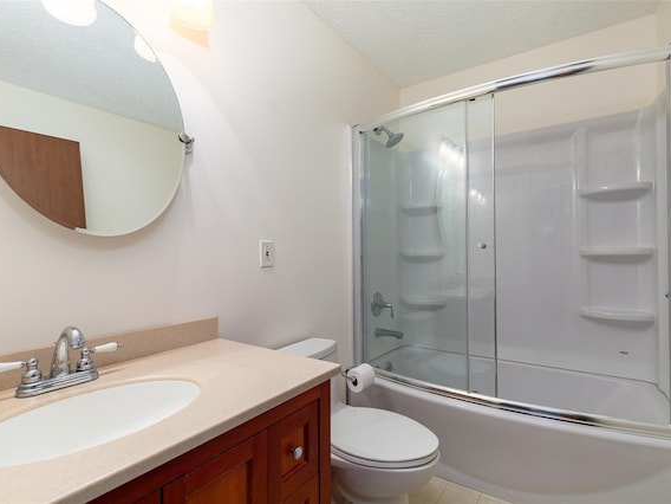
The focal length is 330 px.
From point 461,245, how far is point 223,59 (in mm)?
1510

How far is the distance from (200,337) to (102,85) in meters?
0.84

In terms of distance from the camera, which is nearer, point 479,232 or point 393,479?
point 393,479

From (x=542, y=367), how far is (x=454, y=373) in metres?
0.72

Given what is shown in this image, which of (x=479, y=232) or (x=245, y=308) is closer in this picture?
(x=245, y=308)

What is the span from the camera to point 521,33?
1873 mm

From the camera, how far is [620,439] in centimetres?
122

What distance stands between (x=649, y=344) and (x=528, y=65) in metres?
1.84

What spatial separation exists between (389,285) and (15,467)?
1828 millimetres

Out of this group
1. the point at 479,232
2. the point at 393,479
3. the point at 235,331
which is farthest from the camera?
the point at 479,232

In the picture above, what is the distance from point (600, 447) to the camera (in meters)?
1.25

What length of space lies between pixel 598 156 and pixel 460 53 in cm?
107

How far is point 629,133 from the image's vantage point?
1.80 m

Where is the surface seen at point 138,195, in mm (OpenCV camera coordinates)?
(-619, -177, 1067)

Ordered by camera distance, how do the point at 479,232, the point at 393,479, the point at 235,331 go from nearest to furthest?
the point at 393,479 < the point at 235,331 < the point at 479,232

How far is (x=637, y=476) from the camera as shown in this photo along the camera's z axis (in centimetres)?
120

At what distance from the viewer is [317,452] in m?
0.85

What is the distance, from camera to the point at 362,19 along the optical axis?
69.4 inches

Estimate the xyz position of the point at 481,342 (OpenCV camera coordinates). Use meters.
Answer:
(0.87, 0.53, 1.89)

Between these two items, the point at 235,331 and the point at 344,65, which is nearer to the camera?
the point at 235,331

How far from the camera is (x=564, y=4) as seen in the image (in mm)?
1641

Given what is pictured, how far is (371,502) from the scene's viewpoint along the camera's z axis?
124 centimetres

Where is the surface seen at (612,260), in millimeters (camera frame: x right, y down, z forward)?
(1663, 54, 1871)
